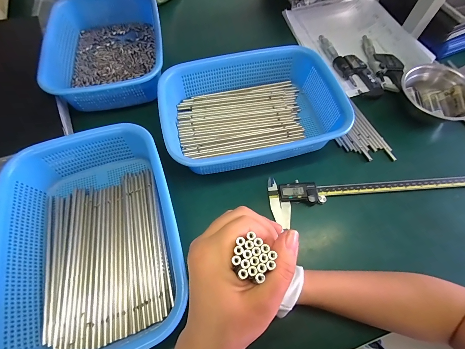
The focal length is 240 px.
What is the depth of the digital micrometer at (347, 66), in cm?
50.0
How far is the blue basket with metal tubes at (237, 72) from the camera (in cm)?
41.5
